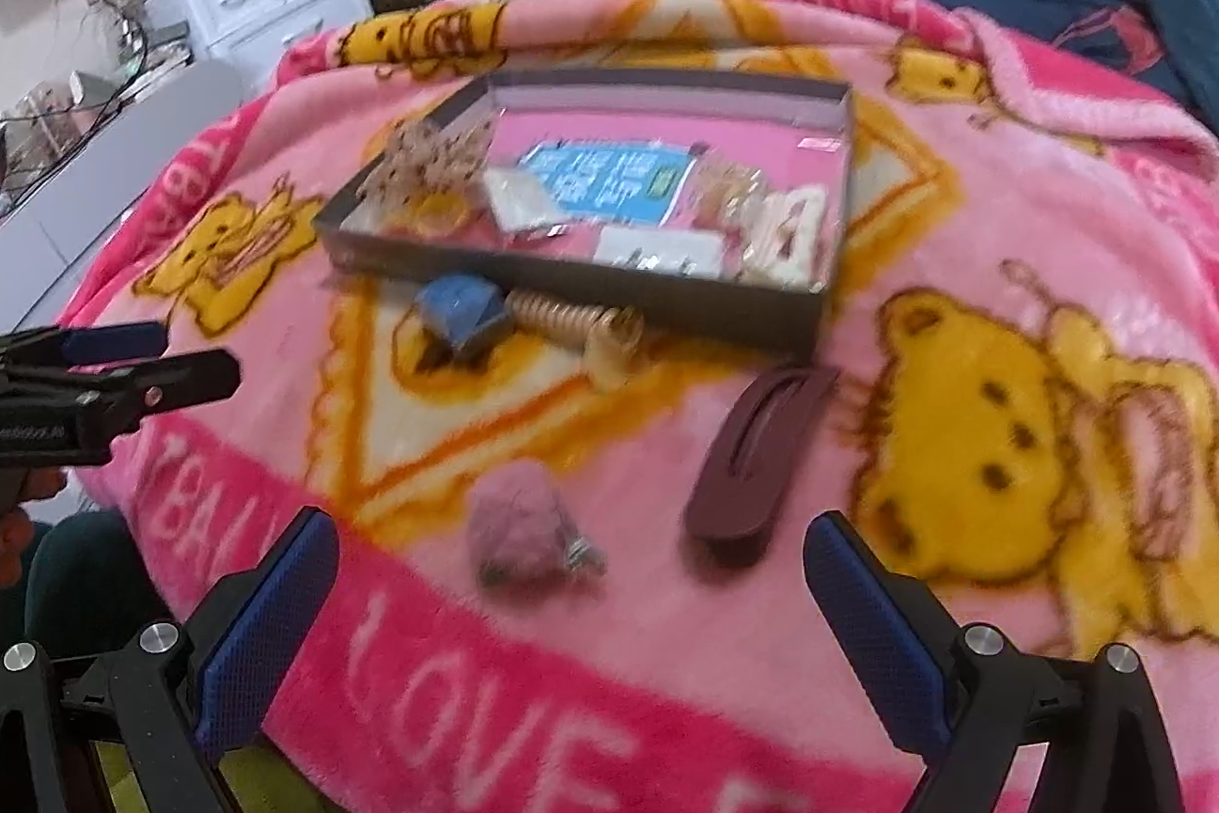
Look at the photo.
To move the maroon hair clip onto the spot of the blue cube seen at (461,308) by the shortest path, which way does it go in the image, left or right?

left

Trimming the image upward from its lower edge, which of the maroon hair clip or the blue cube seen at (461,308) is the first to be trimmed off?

the maroon hair clip

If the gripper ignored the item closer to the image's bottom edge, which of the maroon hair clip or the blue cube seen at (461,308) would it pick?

the blue cube

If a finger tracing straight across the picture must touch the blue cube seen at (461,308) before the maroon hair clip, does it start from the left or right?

left

